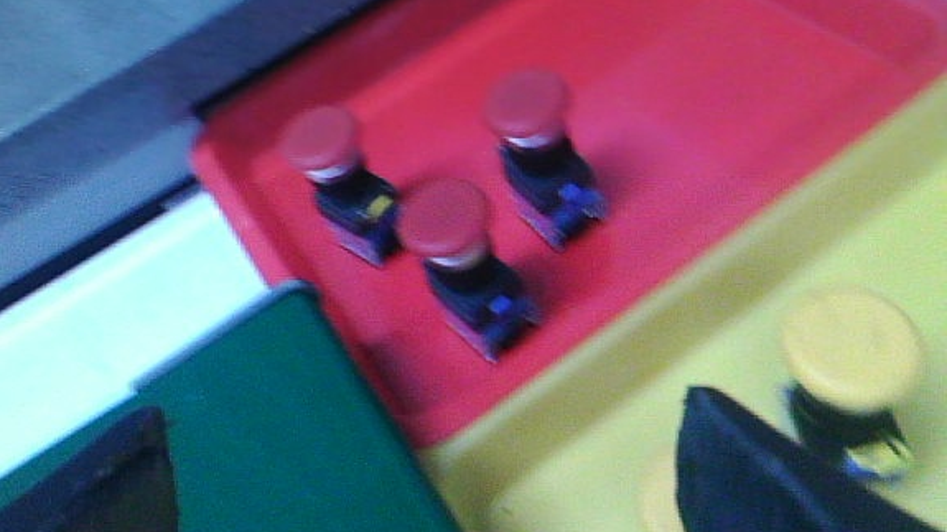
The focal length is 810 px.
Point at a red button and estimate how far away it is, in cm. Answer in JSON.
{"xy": [443, 223], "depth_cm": 31.0}
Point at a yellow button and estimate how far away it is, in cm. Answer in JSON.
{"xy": [850, 343], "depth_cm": 23.6}
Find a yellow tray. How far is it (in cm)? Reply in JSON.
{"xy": [539, 480], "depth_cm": 31.7}
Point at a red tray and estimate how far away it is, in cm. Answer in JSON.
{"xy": [725, 46], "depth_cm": 42.8}
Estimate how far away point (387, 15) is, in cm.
47.0
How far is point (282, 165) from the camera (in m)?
0.478
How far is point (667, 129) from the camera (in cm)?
40.4
